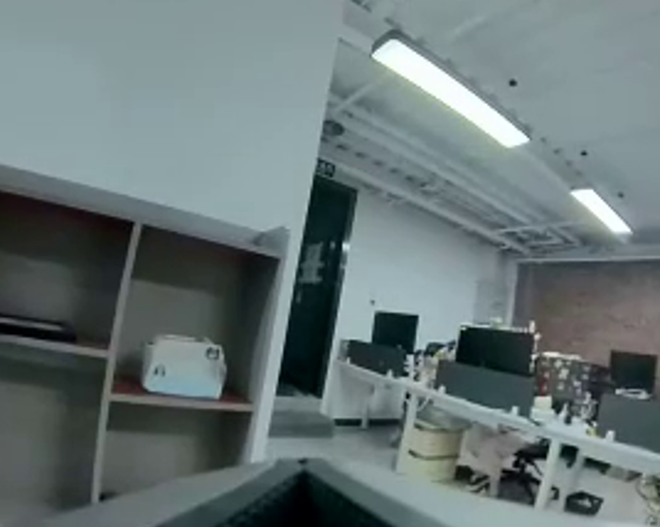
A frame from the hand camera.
Question: The surface at (6, 109) is how far from the camera? A rough figure will do.
Answer: I'd estimate 0.5m.

Question: The surface at (584, 215) is how far from the camera? A rough figure will do.
Answer: I'd estimate 3.8m.

Question: The surface at (77, 501) is how far from the camera? A rough figure will do.
Answer: I'd estimate 0.5m.

